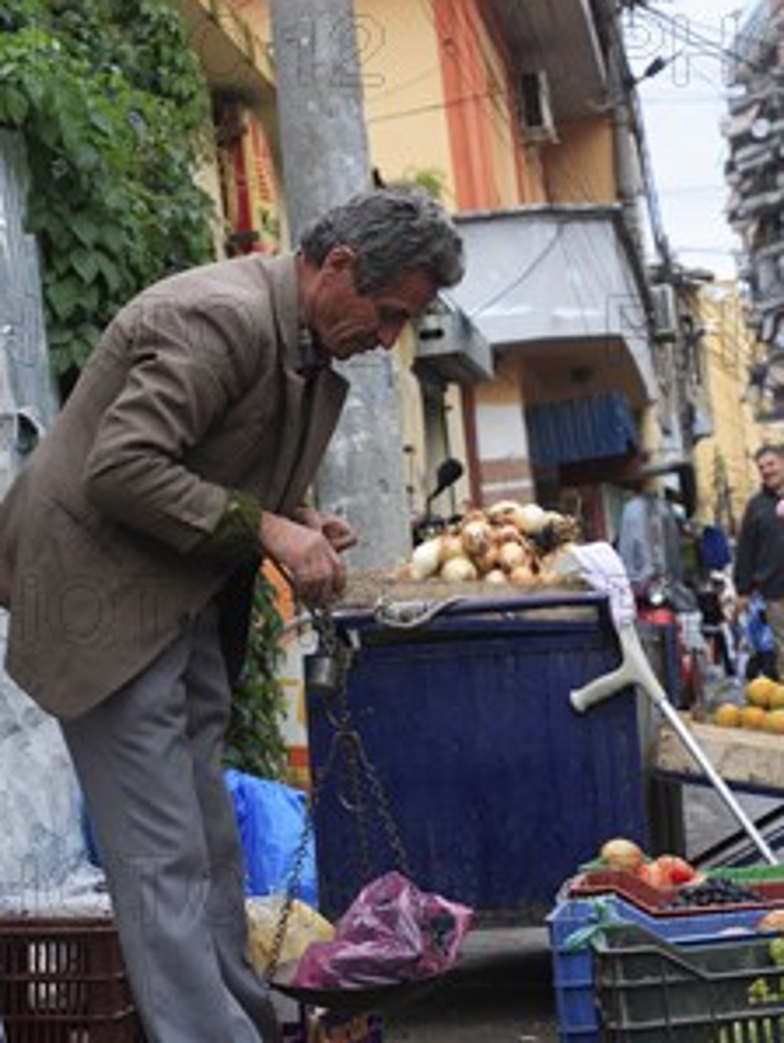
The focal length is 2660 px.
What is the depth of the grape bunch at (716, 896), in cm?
573.4
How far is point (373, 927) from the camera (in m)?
5.65
